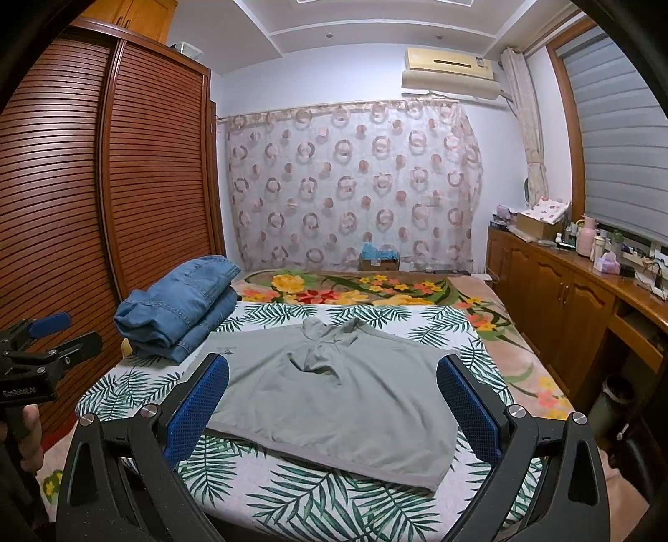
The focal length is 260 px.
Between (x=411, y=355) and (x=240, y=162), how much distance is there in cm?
233.1

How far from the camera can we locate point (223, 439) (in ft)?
0.794

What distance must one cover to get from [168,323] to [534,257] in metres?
1.780

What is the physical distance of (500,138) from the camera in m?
1.613

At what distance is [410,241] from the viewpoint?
2075mm

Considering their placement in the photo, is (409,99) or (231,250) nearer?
(409,99)

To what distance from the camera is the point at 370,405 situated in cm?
29.1

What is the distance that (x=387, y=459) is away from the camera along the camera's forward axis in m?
0.214

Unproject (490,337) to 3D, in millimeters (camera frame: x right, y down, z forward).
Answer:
(573, 178, 801)

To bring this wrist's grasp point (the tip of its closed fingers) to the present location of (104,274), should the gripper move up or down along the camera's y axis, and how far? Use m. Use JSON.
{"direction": "up", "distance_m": 0.082}

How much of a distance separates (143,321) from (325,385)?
308 mm

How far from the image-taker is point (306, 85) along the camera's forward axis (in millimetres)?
1805

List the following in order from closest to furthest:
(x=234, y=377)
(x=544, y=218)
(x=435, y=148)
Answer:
(x=234, y=377) < (x=544, y=218) < (x=435, y=148)

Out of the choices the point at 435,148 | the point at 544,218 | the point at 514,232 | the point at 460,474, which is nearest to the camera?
the point at 460,474

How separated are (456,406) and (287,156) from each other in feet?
7.568

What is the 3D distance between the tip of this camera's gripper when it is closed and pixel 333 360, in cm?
25.4

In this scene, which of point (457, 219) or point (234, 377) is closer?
point (234, 377)

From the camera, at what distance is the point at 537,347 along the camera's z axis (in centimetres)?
119.5

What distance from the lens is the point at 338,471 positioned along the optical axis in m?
0.208

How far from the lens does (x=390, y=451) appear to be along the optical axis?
0.732 feet

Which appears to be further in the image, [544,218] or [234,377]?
[544,218]

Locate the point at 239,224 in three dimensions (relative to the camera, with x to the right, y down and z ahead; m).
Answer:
(-0.824, -0.588, 2.316)

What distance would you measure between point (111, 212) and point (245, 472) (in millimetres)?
913

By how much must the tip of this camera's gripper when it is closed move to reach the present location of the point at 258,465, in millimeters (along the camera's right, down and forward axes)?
(-71, 141, 83)

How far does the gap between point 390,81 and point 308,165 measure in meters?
1.056

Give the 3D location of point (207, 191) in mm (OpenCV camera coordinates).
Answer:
(-675, -531, 1295)

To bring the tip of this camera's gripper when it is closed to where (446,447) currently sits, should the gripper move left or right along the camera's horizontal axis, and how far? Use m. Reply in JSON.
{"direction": "right", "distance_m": 0.121}
